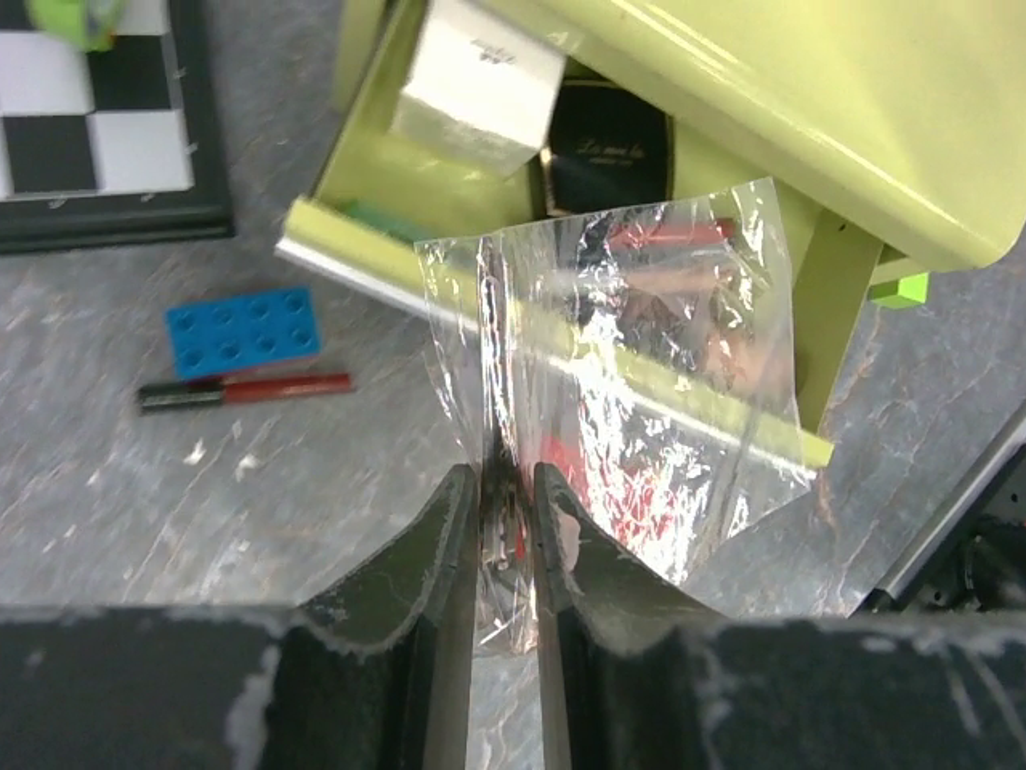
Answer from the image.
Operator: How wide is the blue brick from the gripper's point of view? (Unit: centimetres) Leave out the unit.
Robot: 3.2
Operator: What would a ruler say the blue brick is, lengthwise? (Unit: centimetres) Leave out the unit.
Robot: 6.2
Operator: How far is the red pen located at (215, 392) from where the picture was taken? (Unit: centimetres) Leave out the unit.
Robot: 33.6
